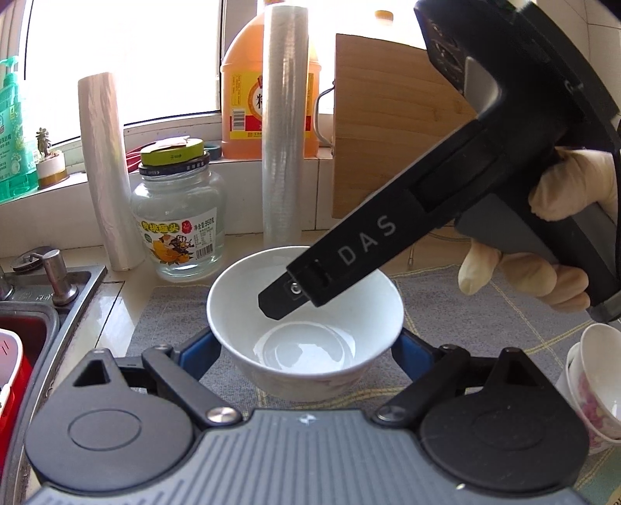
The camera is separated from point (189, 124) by 40.8 cm.
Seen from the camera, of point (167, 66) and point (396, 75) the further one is point (167, 66).
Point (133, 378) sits 8.0 cm from the camera.
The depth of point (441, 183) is 7.0 cm.
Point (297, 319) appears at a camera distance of 18.2 cm.
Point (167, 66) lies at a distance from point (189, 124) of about 12.9 cm.
